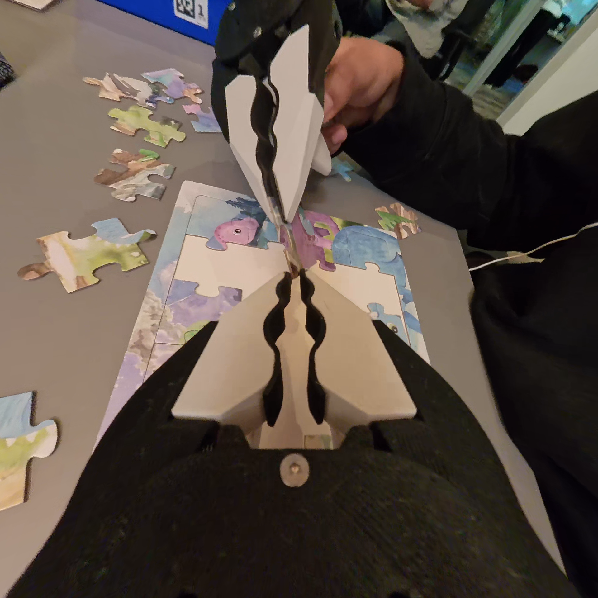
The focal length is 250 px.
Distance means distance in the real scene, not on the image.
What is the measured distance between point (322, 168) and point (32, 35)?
0.333 meters

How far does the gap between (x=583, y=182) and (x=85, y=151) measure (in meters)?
0.446

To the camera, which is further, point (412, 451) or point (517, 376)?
point (517, 376)

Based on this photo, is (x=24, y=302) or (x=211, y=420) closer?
(x=211, y=420)

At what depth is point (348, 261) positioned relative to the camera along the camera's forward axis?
0.766 feet

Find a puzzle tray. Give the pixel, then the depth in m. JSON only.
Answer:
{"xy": [226, 262], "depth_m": 0.193}

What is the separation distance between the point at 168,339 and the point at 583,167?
1.280 ft

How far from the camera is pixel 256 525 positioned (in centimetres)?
4.3

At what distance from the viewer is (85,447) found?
120mm

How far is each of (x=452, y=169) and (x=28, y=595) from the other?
14.06 inches

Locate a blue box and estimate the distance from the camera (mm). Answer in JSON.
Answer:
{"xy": [155, 13], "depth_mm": 321}

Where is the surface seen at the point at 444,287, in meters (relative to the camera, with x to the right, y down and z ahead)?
(0.150, -0.012, 0.258)

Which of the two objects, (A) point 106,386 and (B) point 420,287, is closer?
(A) point 106,386

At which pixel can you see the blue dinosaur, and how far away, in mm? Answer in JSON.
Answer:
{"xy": [362, 246], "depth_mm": 249}

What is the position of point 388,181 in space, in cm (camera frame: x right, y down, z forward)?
(10.2, -13.4, 28.6)

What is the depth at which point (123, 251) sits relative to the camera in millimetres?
171

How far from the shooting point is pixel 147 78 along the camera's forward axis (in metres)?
0.270

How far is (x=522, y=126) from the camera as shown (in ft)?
7.477

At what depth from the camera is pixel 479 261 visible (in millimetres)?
327

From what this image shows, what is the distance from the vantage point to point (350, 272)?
227 mm
